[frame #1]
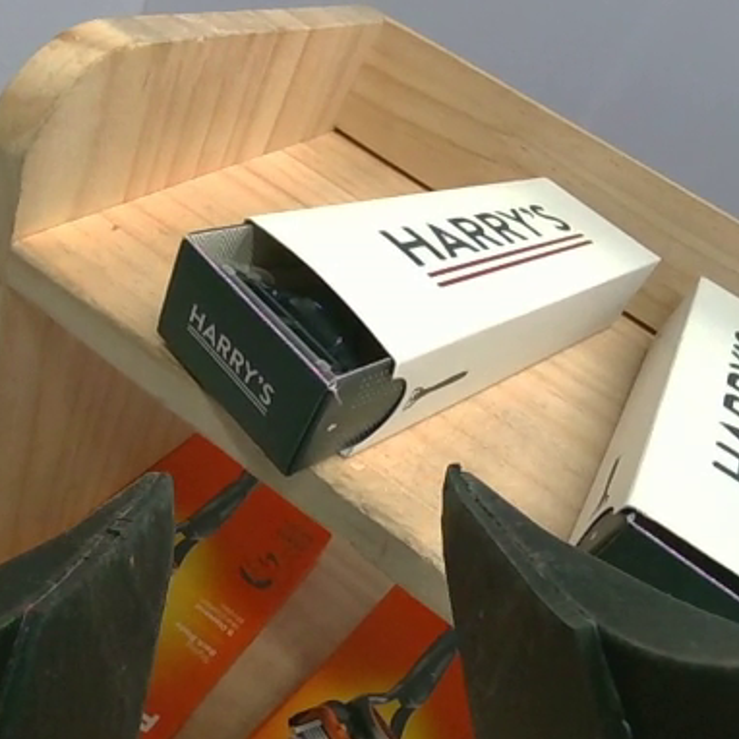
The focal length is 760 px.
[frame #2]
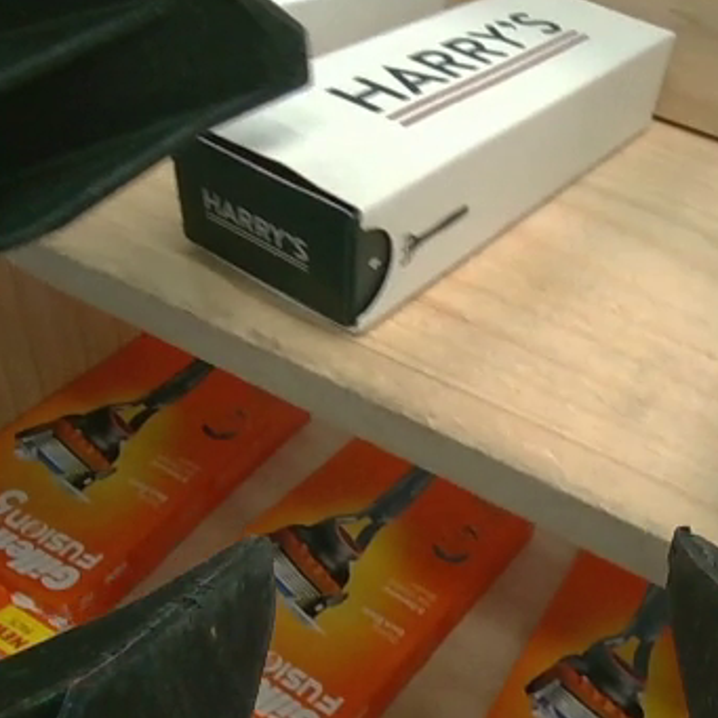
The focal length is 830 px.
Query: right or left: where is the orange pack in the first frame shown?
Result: left
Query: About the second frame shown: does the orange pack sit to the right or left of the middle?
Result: left
